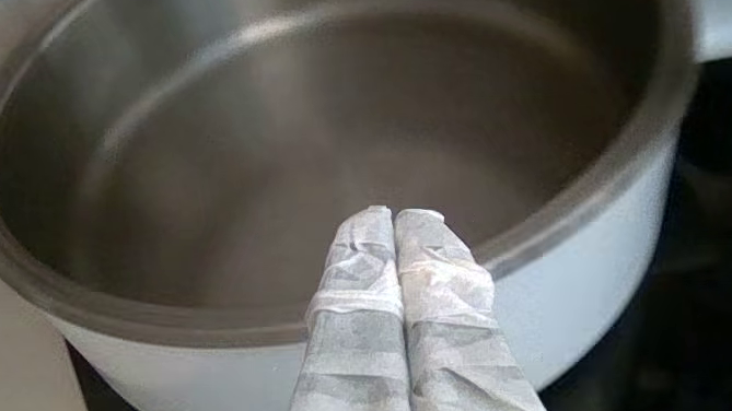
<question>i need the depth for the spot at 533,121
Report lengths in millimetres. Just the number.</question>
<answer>400</answer>
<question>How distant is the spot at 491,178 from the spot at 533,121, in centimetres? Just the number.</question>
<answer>3.8</answer>
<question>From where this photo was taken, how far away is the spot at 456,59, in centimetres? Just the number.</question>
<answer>44.4</answer>
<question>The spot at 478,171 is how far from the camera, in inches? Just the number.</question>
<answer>16.1</answer>
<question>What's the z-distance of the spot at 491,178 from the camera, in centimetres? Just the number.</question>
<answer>40.2</answer>
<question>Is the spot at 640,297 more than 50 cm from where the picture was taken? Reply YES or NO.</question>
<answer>NO</answer>
